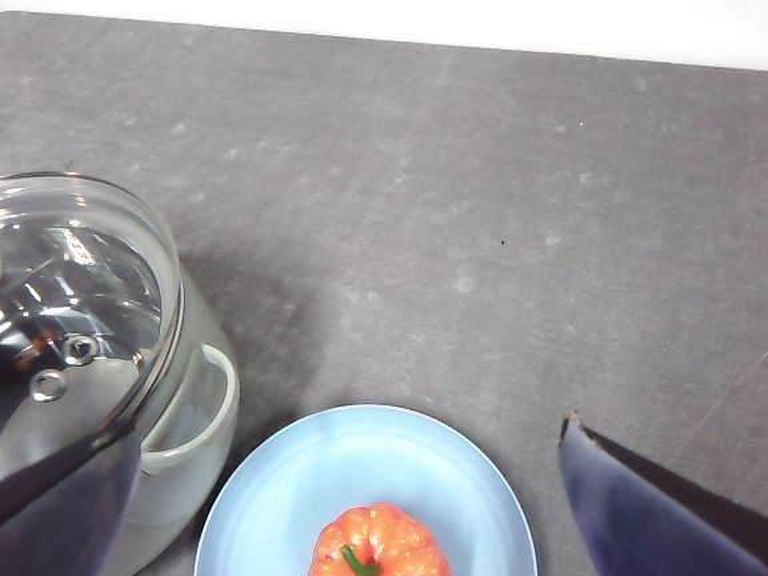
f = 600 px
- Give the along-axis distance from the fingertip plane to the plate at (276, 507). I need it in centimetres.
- 20.8 cm
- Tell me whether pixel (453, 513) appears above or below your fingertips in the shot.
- Below
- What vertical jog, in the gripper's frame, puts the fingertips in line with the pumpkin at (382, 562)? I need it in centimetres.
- Down by 16.2 cm
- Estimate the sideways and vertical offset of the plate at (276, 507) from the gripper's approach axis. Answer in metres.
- Left by 0.049 m / down by 0.186 m
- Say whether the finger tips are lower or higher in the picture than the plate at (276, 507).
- Higher
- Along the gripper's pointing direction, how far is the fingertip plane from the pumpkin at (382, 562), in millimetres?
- 134 mm
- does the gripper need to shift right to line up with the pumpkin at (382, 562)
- Yes
